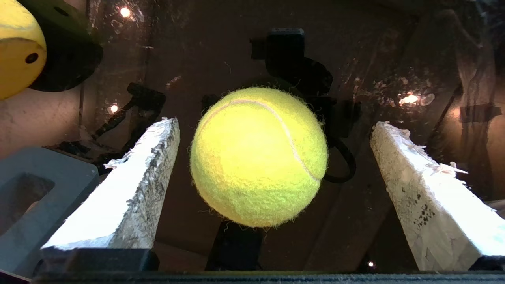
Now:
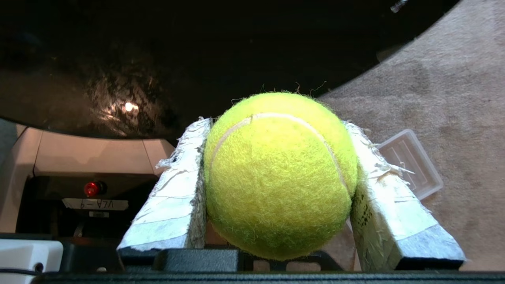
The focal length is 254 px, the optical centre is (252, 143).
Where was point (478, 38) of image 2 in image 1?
out of view
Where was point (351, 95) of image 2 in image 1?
hidden
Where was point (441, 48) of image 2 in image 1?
hidden
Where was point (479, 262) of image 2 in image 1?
out of view
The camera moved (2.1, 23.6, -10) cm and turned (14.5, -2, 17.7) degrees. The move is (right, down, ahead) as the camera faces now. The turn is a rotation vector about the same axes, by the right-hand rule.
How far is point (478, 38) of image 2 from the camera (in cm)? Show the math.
Match in image 1: out of view, so can't triangulate
Depth ~ 64.0 cm
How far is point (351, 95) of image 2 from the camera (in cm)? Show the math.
Match in image 1: hidden, so can't triangulate
Depth ~ 67.2 cm
